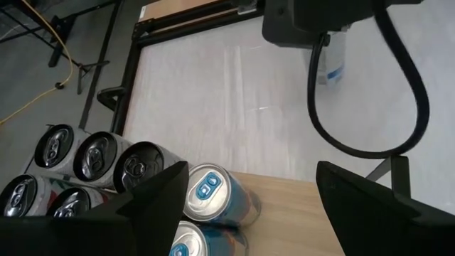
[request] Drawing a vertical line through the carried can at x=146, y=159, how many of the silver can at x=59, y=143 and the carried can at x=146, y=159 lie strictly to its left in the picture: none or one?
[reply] one
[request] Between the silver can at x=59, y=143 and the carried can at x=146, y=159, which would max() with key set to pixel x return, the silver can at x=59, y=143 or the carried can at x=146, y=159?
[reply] the carried can
